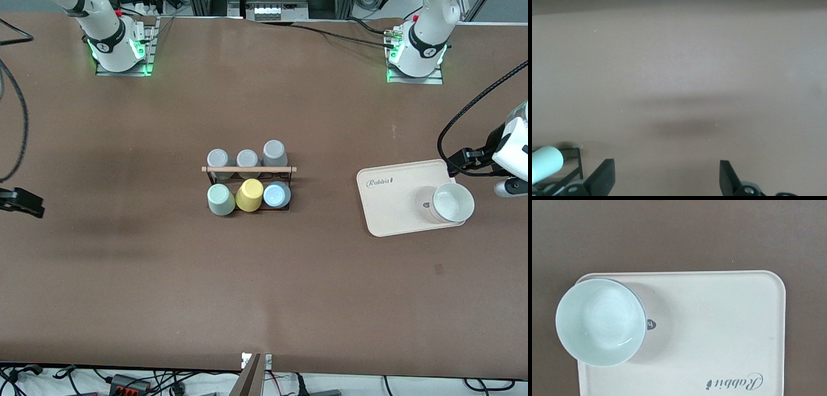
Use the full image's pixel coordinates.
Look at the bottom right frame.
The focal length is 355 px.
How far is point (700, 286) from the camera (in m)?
0.512
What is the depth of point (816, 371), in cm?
53.4
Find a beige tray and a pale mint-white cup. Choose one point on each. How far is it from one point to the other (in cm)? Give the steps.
Beige tray: pixel (709, 342), depth ≈ 52.5 cm
Pale mint-white cup: pixel (601, 321), depth ≈ 50.5 cm
Difference across the image ≈ 15.7 cm
Depth difference = 52.5 - 50.5 = 2.0 cm
Distance = sqrt(difference across the image^2 + depth difference^2) = sqrt(15.7^2 + 2.0^2) = 15.8 cm
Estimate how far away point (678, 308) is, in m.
0.517
